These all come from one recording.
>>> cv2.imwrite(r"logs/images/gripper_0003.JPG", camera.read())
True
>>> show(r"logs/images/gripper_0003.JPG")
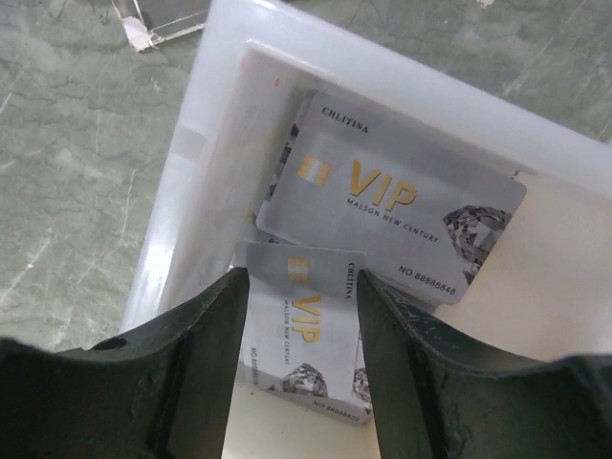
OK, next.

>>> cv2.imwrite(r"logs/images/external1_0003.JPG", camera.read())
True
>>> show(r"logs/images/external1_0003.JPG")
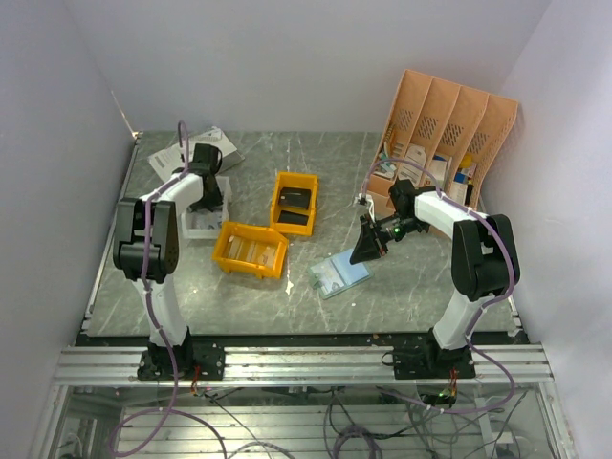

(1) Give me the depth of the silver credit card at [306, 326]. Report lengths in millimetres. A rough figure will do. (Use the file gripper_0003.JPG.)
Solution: About 160 mm from the camera.
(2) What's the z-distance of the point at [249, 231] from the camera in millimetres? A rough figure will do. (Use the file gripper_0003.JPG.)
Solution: Roughly 154 mm from the viewpoint.
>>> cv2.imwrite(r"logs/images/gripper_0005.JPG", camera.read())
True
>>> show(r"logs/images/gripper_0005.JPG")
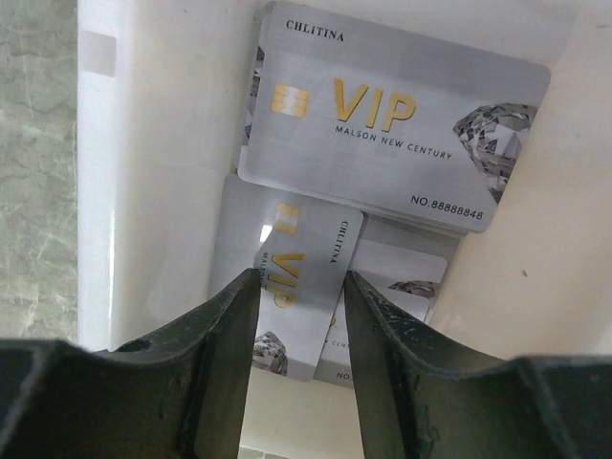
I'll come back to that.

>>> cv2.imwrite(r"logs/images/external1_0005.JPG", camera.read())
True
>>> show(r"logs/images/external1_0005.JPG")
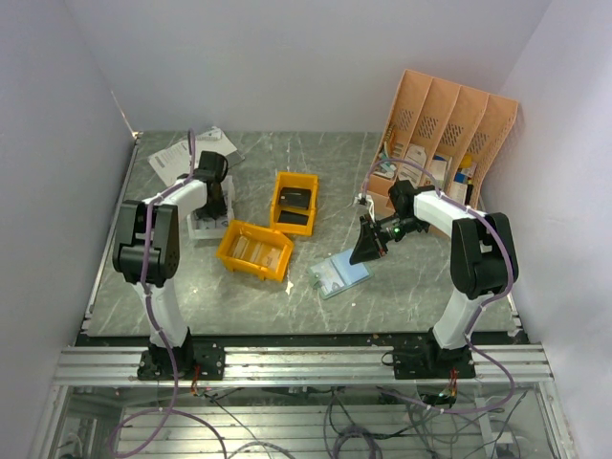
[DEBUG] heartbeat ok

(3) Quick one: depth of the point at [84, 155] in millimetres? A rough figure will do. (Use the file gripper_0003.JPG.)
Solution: The depth is 173 mm.
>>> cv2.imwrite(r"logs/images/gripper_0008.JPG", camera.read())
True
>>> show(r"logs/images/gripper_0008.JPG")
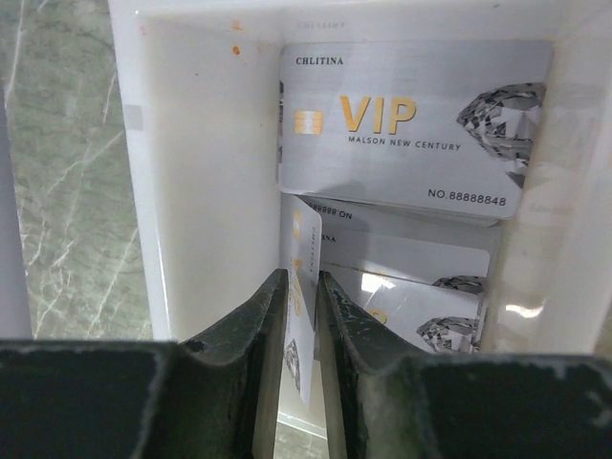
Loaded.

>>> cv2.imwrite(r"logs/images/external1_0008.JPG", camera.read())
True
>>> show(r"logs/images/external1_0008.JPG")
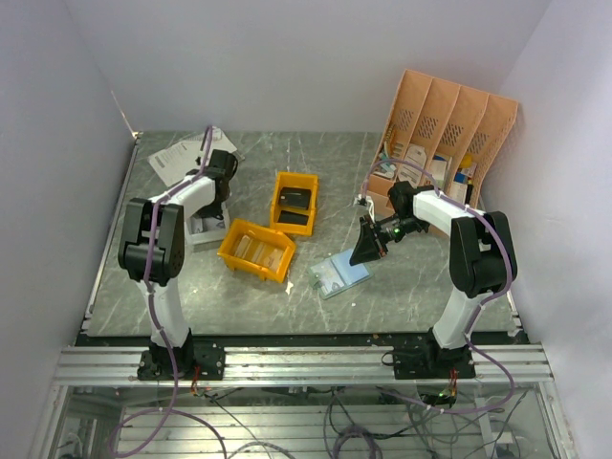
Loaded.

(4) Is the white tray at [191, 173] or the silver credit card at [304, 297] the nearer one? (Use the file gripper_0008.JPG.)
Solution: It's the white tray.
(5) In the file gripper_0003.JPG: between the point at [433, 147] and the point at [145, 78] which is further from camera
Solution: The point at [145, 78] is further.
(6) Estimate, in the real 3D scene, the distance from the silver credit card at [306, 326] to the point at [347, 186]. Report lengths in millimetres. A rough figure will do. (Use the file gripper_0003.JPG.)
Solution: Best guess: 63 mm.
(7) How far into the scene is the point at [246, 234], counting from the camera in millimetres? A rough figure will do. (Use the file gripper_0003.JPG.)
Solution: About 155 mm.
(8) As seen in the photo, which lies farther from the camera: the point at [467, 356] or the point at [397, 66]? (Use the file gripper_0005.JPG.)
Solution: The point at [397, 66], it's more distant.
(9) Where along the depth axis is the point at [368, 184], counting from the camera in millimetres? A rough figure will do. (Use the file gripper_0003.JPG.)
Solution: Around 139 mm.
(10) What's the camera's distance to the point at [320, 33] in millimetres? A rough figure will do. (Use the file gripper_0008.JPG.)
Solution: Roughly 134 mm.
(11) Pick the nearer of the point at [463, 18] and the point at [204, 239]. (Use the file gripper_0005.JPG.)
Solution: That would be the point at [463, 18].
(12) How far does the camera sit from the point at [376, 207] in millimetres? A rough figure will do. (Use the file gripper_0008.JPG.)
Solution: It's about 152 mm away.
